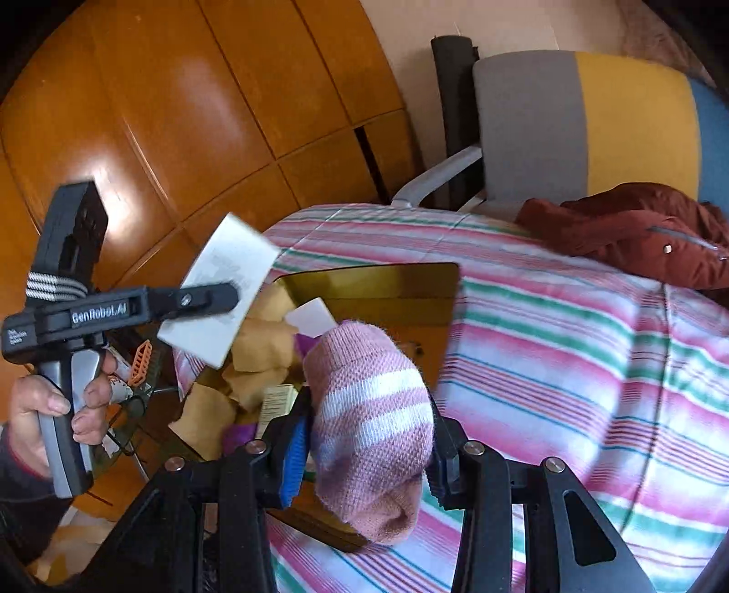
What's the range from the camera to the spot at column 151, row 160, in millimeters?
It's roughly 552 millimeters from the lens.

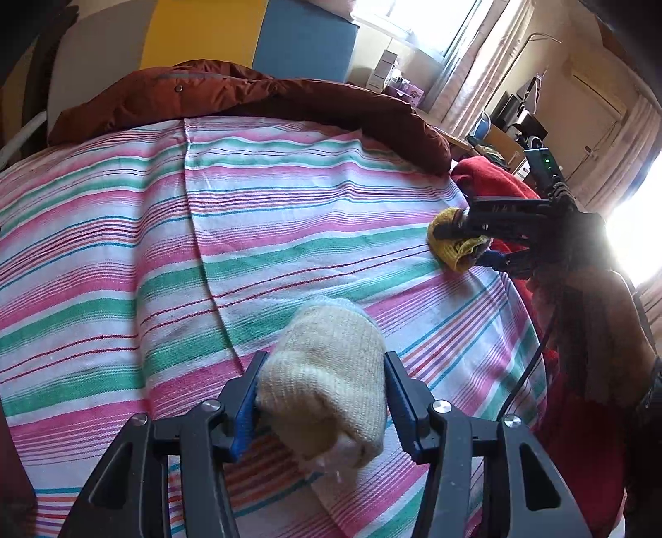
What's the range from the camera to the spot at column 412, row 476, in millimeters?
It's roughly 109 millimeters from the lens.

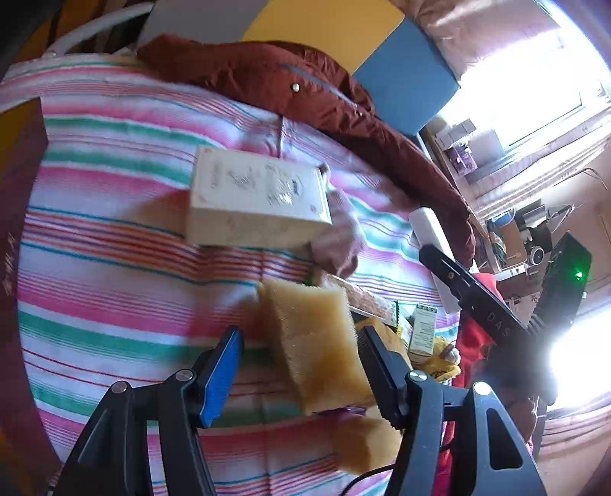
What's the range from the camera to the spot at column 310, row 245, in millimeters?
It's roughly 206 millimeters from the lens.

